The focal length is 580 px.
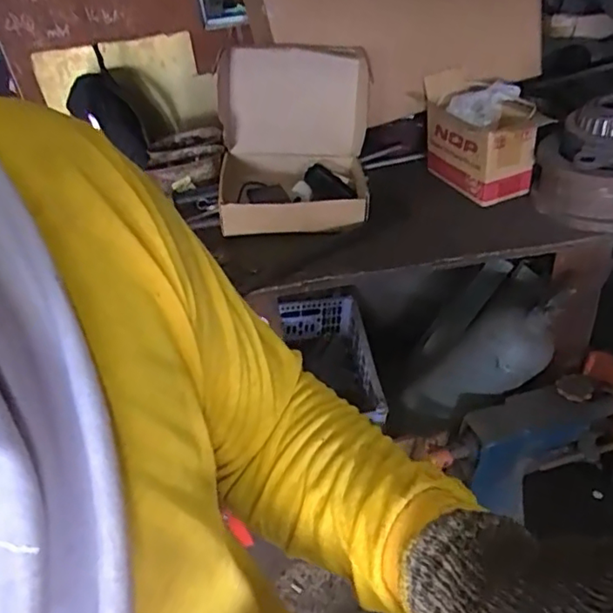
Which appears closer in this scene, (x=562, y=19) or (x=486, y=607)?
(x=486, y=607)

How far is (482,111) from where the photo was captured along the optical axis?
1130 mm

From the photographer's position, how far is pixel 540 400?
1.182m

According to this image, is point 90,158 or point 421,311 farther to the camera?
point 421,311

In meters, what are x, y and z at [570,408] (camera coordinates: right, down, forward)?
(0.530, 0.205, 1.166)

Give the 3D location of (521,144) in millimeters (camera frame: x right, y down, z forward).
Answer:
(375, -284, 1017)

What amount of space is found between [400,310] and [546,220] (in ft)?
2.237

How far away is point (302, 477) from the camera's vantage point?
328 mm

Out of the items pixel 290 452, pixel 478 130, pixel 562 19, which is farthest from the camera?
pixel 562 19

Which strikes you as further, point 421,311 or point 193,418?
point 421,311

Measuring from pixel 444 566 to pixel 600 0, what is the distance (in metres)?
1.631

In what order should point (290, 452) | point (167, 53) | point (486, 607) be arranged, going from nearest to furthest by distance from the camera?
point (486, 607) < point (290, 452) < point (167, 53)

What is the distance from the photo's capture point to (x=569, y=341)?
4.194 feet

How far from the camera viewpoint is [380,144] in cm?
131.1

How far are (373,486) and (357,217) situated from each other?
2.511ft

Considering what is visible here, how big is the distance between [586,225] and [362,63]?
486 mm

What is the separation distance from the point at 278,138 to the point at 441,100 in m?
0.350

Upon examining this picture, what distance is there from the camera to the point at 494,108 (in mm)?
1134

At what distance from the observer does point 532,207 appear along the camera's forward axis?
1.095 metres

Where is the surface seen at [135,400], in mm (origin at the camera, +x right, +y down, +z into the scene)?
(-64, 35, 218)

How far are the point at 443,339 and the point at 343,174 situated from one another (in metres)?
0.557

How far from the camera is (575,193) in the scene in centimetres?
102.4

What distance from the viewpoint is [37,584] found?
155 millimetres
